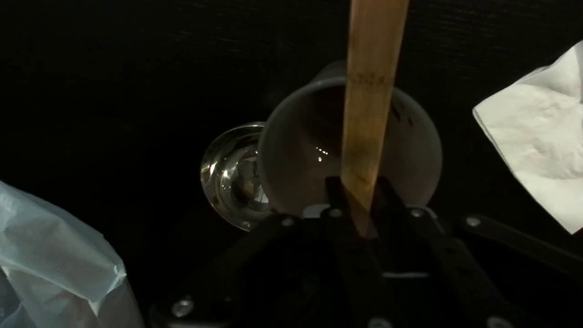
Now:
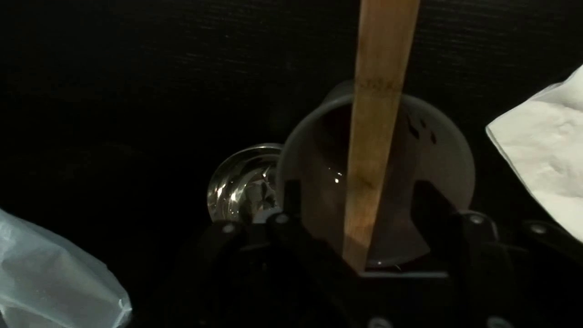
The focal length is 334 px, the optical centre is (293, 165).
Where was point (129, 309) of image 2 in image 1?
[124, 274]
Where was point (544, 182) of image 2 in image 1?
[527, 163]
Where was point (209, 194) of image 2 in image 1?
[202, 170]
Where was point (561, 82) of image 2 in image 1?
[548, 65]
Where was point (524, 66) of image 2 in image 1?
[512, 49]
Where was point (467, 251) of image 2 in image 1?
on the gripper
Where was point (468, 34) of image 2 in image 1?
[458, 15]
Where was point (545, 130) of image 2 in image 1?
[531, 113]
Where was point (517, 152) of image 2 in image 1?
[502, 134]
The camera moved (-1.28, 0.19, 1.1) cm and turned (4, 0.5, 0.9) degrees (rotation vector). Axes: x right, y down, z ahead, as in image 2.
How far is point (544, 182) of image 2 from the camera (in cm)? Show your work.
Same point in image 1: (527, 163)
Lens distortion: small
Without the rotation = (527, 163) rotated by (-4, -0.5, -0.9) degrees = (523, 183)
Shift in x = 523 − 544 = -21 px
Pixels from centre = 523 − 293 = 230 px
Depth = (focal length × move right − pixels from centre × move ahead) / shift = (334 × (-1.28) − 230 × 1.1) / (-21) = (-427.52 − 253) / (-21) = -680.52 / (-21) = 32.4 cm
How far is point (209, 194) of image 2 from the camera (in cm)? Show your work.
Same point in image 1: (202, 170)
Lens distortion: small
Without the rotation = (202, 170) rotated by (-4, -0.5, -0.9) degrees = (199, 195)
Shift in x = 199 − 209 = -10 px
Pixels from centre = 199 − 293 = -94 px
Depth = (focal length × move right − pixels from centre × move ahead) / shift = (334 × (-1.28) − (-94) × 1.1) / (-10) = (-427.52 − (-103.4)) / (-10) = -324.12 / (-10) = 32.4 cm
